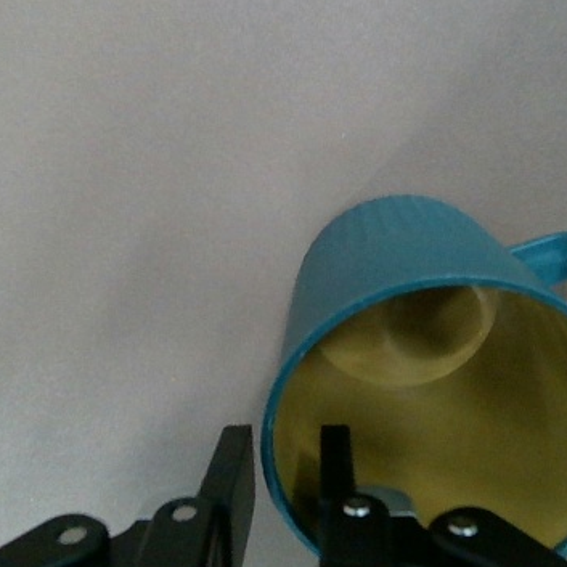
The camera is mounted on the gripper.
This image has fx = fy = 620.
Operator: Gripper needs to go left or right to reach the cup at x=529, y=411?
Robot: Right.
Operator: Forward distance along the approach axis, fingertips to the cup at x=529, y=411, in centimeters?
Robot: Roughly 0.8 cm.
